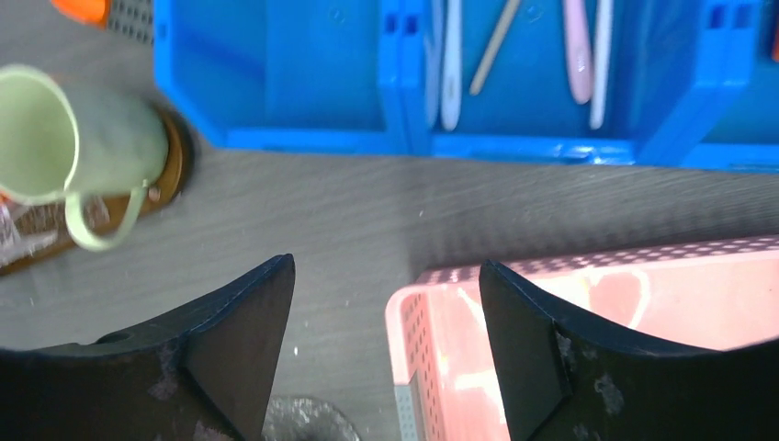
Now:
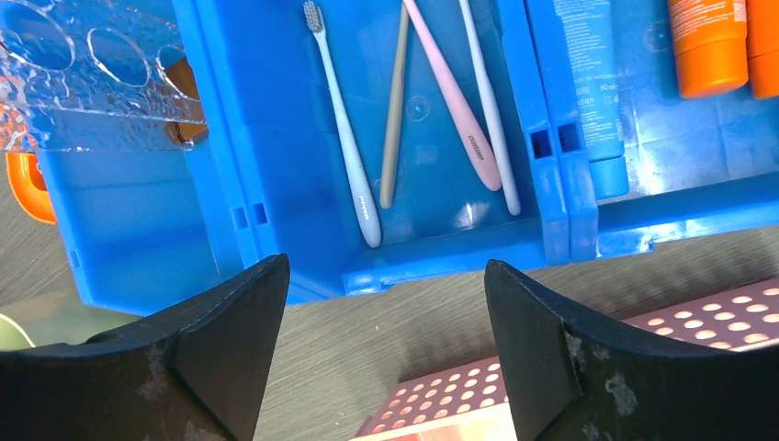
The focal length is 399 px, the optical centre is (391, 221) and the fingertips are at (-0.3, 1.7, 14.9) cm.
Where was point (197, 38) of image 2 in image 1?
out of view
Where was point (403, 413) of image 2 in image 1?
[450, 282]
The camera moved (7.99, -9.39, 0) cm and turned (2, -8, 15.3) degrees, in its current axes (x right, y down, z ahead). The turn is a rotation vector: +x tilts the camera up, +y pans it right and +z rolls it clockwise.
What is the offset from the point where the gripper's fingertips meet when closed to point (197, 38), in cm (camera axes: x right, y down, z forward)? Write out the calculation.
In image 1: out of view, so can't triangulate
Depth by eye ≈ 20.3 cm
Right of the camera ≈ -10.0 cm
Down from the camera ≈ -9.5 cm
From the fingertips = (right, down, depth) − fingertips = (-10.0, -9.5, 20.3) − (-0.3, 1.7, 14.9) = (-9.7, -11.2, 5.4) cm
Between the fingers? no
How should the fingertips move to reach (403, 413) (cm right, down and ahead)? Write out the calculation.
In image 1: (450, 282)
Lens distortion: small
Without the rotation = (450, 282) rotated by (-2, 8, -15.3) degrees = (525, 272)
Shift in y = 272 − 413 = -141 px
Pixels from centre = 272 − 221 = 51 px
Depth = (focal length × move down − pixels from centre × move ahead) ÷ shift = (399 × (-9.39) − 51 × 0) ÷ (-141) = (-3746.61 − 0) ÷ (-141) = -3746.61 ÷ (-141) = 26.6 cm
Right of the camera = (x − centre x) × depth ÷ focal length = (403 − 391) × 26.6 ÷ 399 = 0.8 cm
Down from the camera = (y − centre y) × depth ÷ focal length = (413 − 221) × 26.6 ÷ 399 = 12.8 cm
From the fingertips = (right, down, depth) − fingertips = (0.8, 12.8, 26.6) − (-0.3, 1.7, 14.9) = (1.1, 11.1, 11.7) cm
Between the fingers? no
